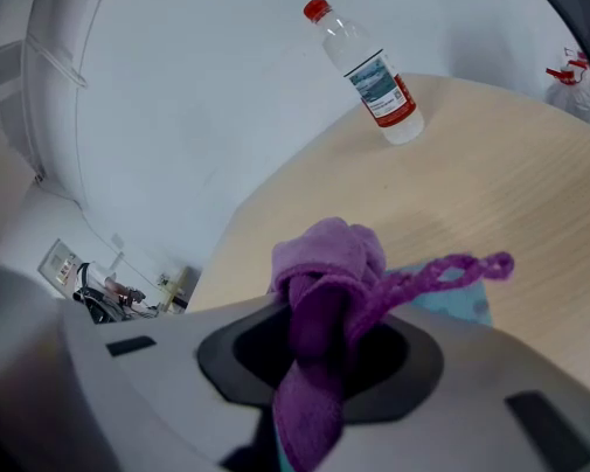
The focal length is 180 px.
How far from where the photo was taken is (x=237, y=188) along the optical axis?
89.7 cm

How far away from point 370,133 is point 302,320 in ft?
1.17

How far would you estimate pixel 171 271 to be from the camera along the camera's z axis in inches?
78.52

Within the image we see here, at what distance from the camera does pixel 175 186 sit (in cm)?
96.7

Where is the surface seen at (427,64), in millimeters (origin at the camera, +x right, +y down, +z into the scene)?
(431, -570, 319)

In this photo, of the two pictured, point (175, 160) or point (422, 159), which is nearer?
point (422, 159)

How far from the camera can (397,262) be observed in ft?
0.46

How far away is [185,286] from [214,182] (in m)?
1.78

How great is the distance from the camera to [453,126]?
0.468 feet

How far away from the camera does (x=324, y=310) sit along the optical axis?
88mm

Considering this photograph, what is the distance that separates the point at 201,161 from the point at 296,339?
3.143 ft

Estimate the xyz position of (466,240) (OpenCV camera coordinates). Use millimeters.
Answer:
(129, 8, 98)

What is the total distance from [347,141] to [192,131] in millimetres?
738

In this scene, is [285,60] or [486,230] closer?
[486,230]

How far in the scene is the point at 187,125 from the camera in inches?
26.29

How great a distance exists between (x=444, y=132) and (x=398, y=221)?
0.476ft

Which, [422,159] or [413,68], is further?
[413,68]

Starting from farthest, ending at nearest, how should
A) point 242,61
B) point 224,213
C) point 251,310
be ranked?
point 224,213
point 242,61
point 251,310

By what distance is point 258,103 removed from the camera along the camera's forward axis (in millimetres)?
561

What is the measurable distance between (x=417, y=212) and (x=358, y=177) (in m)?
0.13

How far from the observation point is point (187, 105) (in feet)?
1.96

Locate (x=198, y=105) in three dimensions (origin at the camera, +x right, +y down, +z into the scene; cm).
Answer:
(-43.6, -52.9, 59.4)

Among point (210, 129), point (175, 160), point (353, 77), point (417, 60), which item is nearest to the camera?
point (353, 77)
